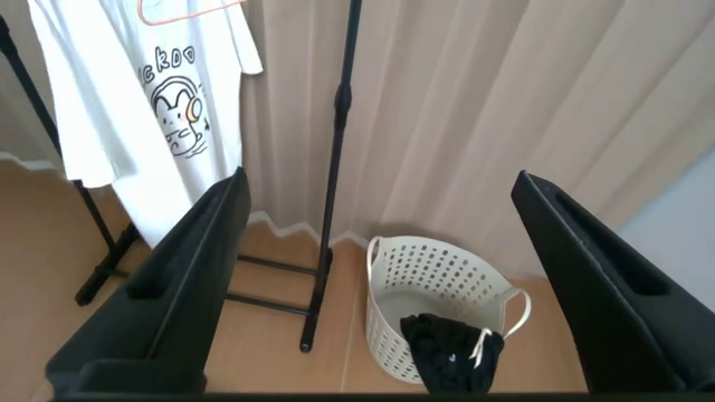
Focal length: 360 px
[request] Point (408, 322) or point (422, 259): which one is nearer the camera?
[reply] Point (408, 322)
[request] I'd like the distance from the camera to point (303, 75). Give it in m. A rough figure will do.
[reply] Approx. 1.0 m
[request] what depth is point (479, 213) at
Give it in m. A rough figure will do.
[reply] Approx. 1.3 m
